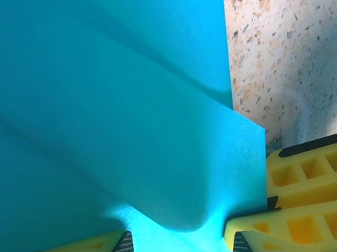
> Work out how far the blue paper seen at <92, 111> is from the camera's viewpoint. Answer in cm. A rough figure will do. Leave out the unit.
7
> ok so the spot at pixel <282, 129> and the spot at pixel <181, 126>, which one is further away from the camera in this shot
spot at pixel <282, 129>
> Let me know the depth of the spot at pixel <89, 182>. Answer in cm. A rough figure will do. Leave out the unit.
8
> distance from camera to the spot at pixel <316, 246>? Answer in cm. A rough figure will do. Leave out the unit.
9
